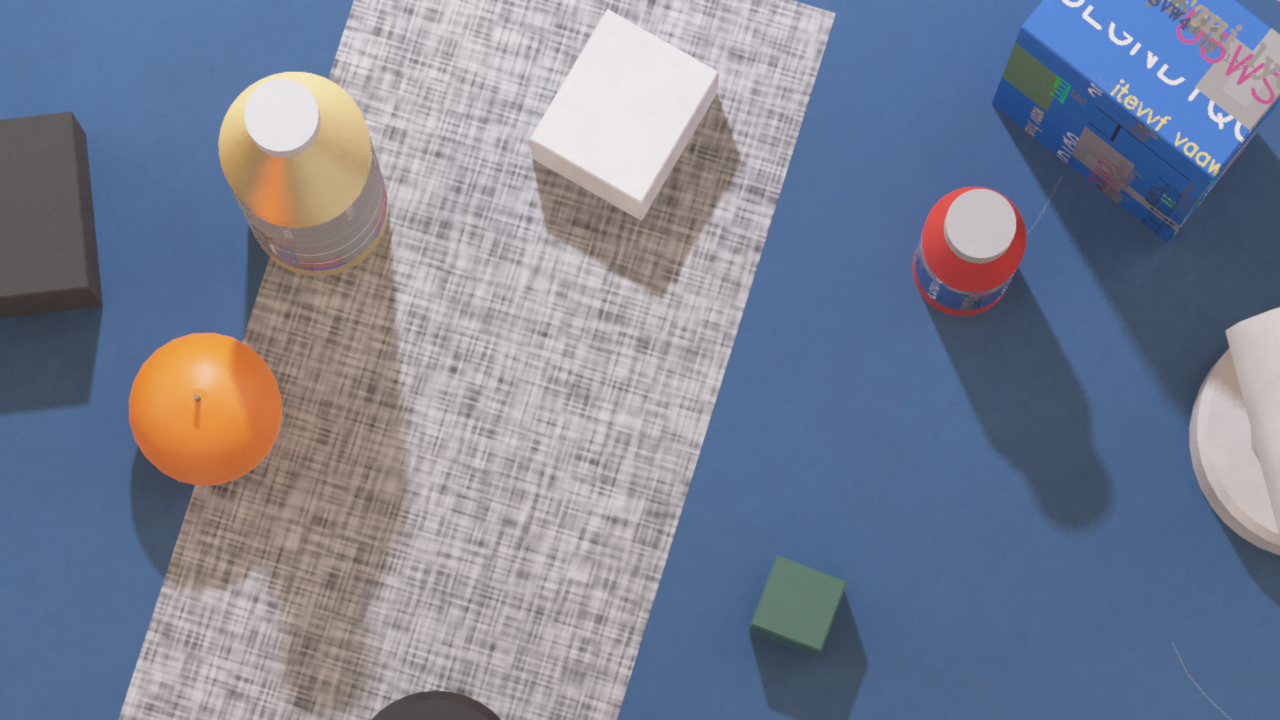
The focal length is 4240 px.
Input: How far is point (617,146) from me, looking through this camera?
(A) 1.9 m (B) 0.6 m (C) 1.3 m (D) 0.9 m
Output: A
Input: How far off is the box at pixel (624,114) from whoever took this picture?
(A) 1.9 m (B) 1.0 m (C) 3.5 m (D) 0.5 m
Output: A
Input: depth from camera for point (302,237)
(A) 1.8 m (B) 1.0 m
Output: A
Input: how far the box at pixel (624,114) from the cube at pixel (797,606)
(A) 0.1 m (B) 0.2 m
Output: B
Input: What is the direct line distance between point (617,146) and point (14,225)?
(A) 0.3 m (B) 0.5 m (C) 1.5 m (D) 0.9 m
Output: A
